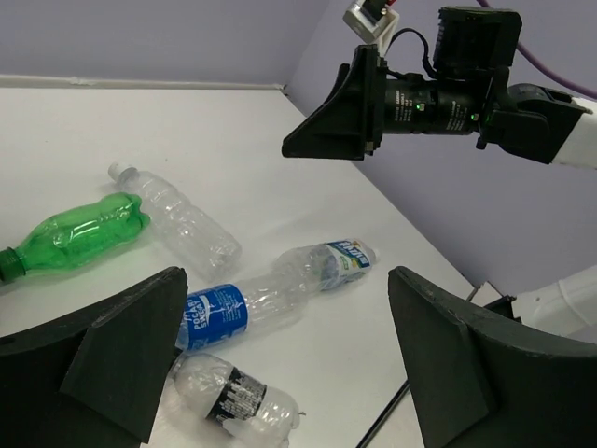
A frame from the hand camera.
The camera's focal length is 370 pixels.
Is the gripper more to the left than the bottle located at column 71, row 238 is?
no

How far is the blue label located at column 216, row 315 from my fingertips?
271 mm

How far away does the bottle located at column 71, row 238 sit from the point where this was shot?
391 mm

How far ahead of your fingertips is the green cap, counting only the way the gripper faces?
114 mm

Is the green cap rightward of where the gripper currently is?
no

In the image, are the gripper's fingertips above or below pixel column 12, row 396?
above

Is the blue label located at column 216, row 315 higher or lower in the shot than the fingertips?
lower

